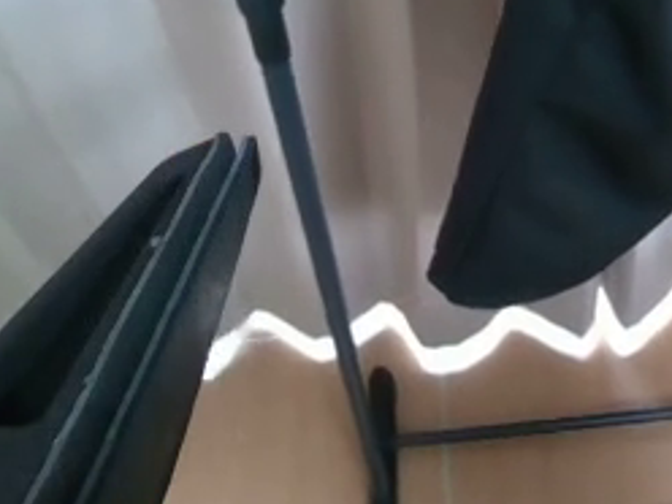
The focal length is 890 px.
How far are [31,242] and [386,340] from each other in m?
0.53

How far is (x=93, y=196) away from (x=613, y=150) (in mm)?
801

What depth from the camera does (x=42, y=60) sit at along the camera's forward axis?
102.8cm

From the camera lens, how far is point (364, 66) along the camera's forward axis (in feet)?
3.31

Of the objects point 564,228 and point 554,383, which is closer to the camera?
point 564,228

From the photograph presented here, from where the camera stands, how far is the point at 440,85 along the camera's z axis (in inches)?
39.44

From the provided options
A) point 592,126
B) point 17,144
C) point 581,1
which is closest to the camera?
point 581,1

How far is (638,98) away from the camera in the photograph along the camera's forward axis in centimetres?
52.1

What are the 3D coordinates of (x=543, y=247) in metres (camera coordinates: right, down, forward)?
(0.153, -0.003, 0.632)

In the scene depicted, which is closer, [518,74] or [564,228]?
[518,74]

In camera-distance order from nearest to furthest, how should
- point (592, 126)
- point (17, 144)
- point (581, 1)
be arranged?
point (581, 1)
point (592, 126)
point (17, 144)

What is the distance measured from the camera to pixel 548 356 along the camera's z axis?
53.52 inches

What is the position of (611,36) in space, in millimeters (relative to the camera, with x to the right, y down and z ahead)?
(157, -123, 476)

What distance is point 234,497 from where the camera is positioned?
1.33 metres

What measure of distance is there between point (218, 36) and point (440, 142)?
28.5 cm

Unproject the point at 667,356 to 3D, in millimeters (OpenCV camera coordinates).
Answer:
(519, 165, 1315)

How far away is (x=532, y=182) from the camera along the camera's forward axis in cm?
57.7

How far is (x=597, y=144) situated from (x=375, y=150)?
58.0 centimetres

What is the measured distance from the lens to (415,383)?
1373 millimetres

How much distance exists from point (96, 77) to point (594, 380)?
81.5 centimetres

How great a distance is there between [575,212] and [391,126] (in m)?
0.47

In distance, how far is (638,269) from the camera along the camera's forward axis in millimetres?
1225

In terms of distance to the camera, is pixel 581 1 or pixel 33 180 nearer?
pixel 581 1
